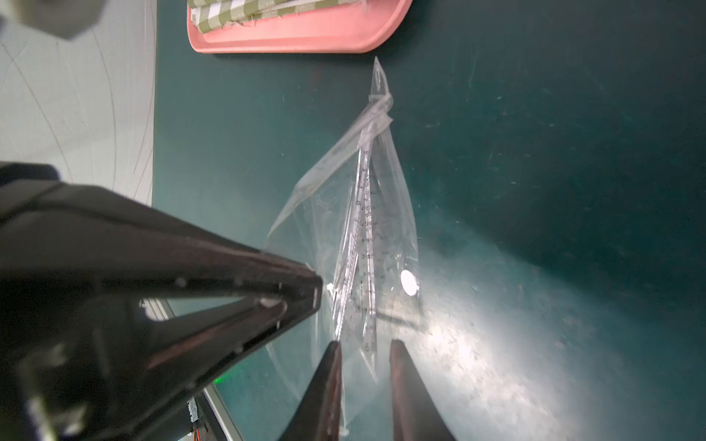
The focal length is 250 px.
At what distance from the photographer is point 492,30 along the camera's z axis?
0.414 feet

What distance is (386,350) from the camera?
0.174m

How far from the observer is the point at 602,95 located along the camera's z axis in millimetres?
104

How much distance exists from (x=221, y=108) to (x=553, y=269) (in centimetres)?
34.6

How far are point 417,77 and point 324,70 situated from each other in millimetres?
82

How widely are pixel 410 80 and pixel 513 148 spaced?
0.234 ft

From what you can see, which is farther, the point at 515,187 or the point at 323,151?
the point at 323,151

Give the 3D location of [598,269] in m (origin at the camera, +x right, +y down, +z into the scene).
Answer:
(0.104, 0.021, 0.107)

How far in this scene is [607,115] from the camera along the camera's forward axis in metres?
0.103

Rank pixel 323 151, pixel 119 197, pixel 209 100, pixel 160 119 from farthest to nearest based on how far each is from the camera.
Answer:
1. pixel 160 119
2. pixel 209 100
3. pixel 323 151
4. pixel 119 197

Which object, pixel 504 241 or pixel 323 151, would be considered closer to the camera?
pixel 504 241

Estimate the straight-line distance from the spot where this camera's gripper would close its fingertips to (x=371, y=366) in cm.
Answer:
10.2

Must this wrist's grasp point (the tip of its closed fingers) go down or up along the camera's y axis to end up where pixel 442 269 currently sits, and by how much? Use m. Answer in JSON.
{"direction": "up", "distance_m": 0.021}

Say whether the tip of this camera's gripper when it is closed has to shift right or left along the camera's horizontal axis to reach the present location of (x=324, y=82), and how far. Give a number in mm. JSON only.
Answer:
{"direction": "left", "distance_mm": 27}

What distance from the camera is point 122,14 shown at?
1.252 feet

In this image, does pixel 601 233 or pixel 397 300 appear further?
pixel 397 300

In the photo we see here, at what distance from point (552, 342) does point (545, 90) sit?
0.364ft

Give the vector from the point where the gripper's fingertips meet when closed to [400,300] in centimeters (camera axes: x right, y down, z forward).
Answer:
(2.8, 0.2, 7.0)

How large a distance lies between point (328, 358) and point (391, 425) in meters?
0.136

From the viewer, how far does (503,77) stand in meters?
0.124

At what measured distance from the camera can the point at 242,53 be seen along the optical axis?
26.7 cm

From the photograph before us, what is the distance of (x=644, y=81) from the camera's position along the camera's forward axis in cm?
9.6

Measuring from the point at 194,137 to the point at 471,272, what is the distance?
0.387 meters

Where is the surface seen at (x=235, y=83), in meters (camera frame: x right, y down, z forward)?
(-0.137, -0.138, 0.277)

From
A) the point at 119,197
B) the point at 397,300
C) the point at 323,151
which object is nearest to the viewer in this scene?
the point at 119,197

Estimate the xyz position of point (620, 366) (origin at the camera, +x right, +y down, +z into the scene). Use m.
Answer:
(0.111, 0.059, 0.105)

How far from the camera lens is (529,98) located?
0.119 metres
